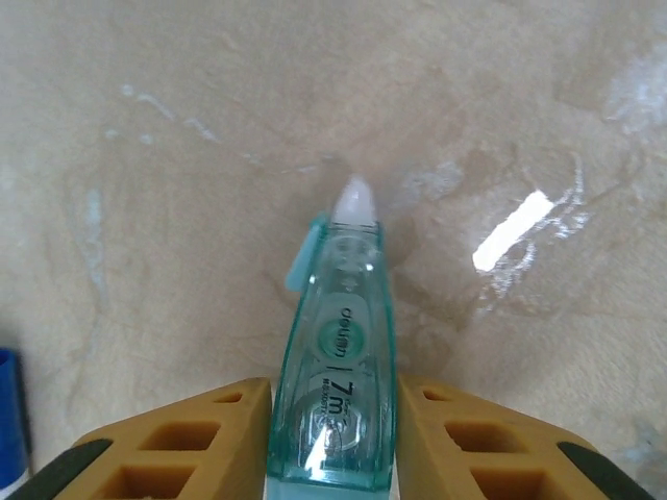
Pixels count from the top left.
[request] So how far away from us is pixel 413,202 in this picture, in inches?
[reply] 3.3 in
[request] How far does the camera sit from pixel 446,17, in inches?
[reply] 2.9 in
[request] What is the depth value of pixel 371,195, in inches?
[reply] 3.2 in
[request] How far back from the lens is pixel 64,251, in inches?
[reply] 3.7 in
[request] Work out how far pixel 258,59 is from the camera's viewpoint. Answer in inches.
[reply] 3.1 in
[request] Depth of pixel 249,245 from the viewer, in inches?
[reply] 3.5 in
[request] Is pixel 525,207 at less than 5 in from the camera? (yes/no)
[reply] Yes
